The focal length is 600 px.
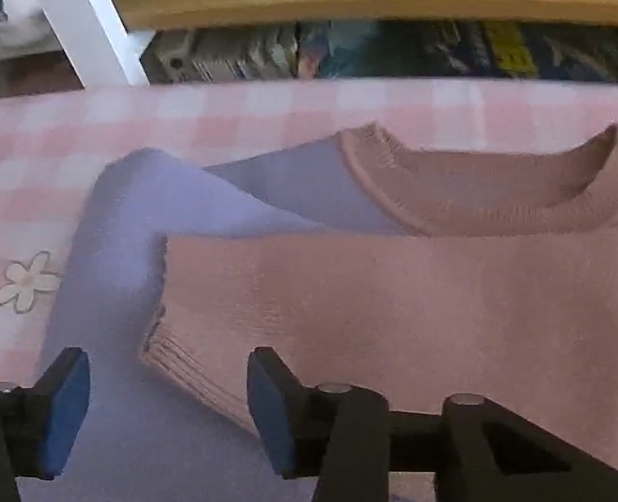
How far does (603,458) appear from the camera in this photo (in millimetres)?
169

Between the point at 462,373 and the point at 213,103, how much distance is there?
0.715 ft

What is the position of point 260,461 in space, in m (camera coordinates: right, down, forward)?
(-0.014, 0.070, 0.193)

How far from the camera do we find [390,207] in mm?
259

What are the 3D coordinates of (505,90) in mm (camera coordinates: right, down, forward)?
(108, -82, 305)

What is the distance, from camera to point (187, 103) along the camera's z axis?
1.128ft

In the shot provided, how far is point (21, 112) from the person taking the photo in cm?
37.7

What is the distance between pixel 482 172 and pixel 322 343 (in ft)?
0.369

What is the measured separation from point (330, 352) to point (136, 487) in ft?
0.267

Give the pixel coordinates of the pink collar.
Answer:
[492, 196]

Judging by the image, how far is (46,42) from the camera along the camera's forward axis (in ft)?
1.414

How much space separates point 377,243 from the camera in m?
0.233

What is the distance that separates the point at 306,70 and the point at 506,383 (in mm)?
265

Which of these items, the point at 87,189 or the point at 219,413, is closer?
the point at 219,413

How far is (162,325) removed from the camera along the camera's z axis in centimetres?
19.3

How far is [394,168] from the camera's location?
0.269 meters

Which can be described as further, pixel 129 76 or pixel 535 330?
pixel 129 76

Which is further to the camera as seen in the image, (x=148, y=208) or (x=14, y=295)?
(x=14, y=295)
